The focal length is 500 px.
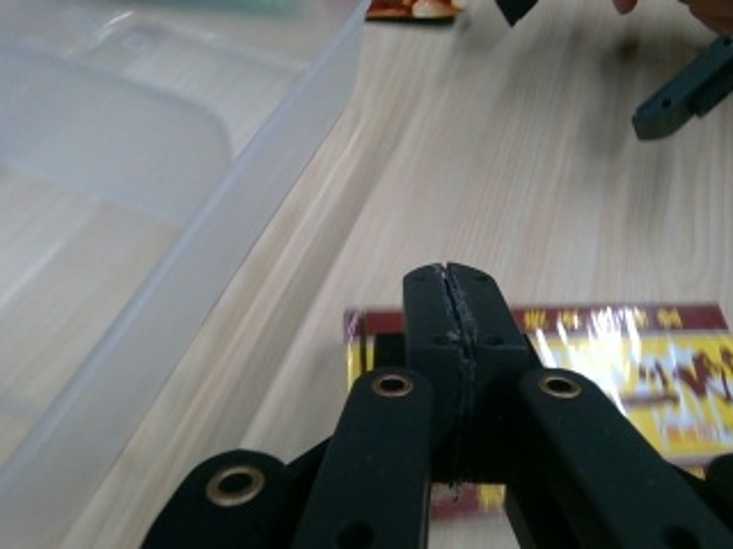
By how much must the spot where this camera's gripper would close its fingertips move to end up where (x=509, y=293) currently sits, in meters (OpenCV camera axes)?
(0.035, 0.000, 0.067)

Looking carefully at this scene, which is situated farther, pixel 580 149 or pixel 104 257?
pixel 580 149

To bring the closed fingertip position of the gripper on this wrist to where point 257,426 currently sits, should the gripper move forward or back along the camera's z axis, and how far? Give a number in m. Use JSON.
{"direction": "forward", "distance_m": 0.040}

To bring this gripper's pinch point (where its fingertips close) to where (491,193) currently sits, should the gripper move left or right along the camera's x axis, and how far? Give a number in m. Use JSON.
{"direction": "right", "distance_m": 0.035}

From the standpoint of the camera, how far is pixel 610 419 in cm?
6.1

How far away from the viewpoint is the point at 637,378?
137 mm

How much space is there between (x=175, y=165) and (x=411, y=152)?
0.098 metres

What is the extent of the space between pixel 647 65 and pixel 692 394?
0.202 m

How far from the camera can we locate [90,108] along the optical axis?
0.155m

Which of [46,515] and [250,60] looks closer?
[46,515]

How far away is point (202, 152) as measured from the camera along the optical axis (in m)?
0.152

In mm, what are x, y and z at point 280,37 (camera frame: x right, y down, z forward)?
(-44, -121, 257)

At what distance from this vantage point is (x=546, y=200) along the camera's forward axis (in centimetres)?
20.4

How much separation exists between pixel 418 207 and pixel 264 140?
75 millimetres

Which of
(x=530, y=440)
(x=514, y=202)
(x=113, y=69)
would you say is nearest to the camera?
(x=530, y=440)

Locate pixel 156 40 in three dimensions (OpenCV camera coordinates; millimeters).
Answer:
(-103, -116, 251)

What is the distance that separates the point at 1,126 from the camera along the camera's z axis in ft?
0.601

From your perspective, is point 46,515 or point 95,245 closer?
point 46,515

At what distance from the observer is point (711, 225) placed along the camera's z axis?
0.656ft

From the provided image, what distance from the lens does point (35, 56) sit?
14.5cm

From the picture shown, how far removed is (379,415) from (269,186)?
0.398 ft

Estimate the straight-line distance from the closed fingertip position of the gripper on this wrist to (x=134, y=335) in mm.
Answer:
71

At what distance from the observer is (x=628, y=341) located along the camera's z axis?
0.143m

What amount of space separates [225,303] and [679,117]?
6.97 inches

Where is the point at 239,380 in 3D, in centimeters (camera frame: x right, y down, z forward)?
(-4.0, 3.4, 16.0)

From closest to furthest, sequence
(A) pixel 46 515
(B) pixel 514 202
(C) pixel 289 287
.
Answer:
(A) pixel 46 515, (C) pixel 289 287, (B) pixel 514 202

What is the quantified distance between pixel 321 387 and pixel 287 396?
11 mm
